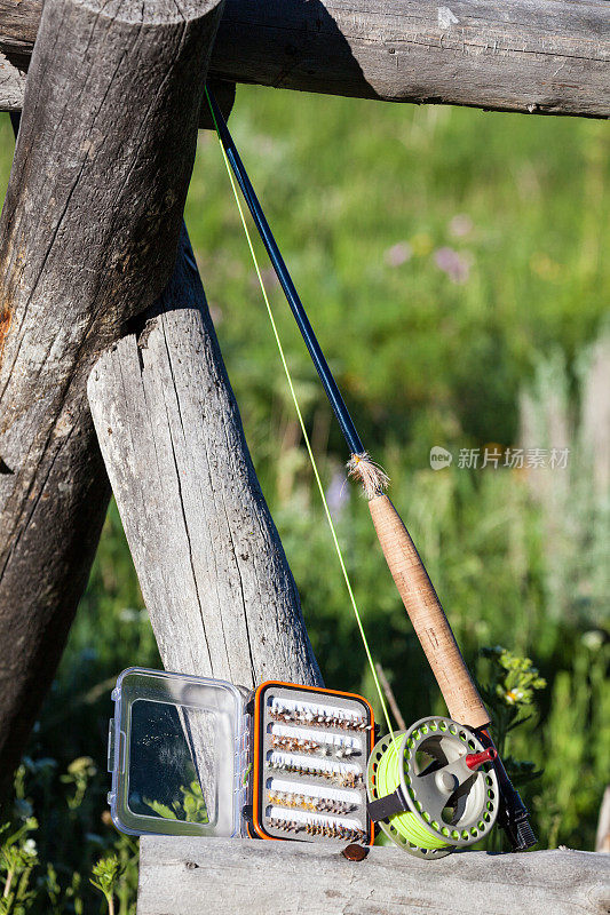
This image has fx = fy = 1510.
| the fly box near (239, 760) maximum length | 20 centimeters. |
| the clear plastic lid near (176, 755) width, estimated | 11 centimeters. |
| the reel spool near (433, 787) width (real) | 9 centimeters. |
